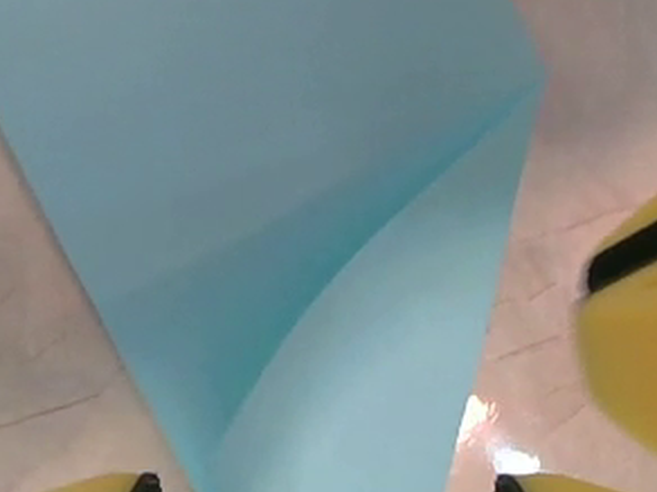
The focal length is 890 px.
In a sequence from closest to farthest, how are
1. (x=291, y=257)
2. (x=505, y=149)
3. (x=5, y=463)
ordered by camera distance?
1. (x=5, y=463)
2. (x=291, y=257)
3. (x=505, y=149)

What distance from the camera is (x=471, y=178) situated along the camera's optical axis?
191mm

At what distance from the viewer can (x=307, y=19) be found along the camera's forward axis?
0.177 meters

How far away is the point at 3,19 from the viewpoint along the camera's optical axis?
153 millimetres

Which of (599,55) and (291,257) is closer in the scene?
(291,257)

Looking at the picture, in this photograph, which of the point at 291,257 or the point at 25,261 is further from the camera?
the point at 291,257

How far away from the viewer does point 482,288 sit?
0.191 meters

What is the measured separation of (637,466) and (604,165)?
70 mm

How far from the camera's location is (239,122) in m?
0.171

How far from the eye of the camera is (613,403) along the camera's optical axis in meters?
0.112

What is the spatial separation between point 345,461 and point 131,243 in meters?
0.060

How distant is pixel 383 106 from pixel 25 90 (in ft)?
0.234

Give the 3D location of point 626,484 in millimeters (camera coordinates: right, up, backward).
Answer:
(68, -54, -205)

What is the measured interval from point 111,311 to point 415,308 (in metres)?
0.062

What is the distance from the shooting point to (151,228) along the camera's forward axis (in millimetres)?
163

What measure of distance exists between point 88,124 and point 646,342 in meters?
0.103

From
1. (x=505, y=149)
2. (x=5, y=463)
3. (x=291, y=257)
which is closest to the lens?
(x=5, y=463)

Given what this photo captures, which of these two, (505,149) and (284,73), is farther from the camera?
(505,149)

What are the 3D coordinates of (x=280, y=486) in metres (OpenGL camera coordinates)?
(-0.009, -0.045, -0.171)

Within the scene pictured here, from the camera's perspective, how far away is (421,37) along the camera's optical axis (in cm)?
18.8

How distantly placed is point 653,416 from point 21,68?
11.7 centimetres

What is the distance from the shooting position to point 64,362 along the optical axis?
0.156 metres

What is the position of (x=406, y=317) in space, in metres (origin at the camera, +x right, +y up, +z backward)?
(0.016, -0.015, -0.183)
